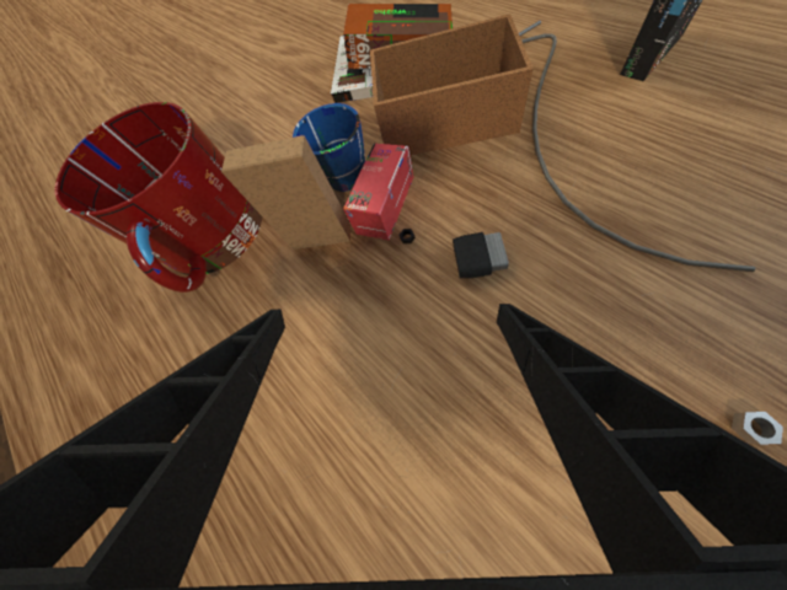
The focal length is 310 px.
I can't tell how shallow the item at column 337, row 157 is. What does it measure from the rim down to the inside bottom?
1.6 inches

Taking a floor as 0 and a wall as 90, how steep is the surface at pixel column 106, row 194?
90 deg

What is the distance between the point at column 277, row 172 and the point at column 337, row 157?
2.2 inches

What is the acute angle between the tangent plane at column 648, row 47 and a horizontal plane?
90 deg

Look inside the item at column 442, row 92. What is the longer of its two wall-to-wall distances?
3.8 inches

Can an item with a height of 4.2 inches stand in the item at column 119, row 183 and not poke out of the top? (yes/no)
No

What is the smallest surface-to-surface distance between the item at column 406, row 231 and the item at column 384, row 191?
0.3 inches

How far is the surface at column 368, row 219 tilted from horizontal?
89 deg

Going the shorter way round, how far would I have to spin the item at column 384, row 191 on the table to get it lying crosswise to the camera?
71 deg

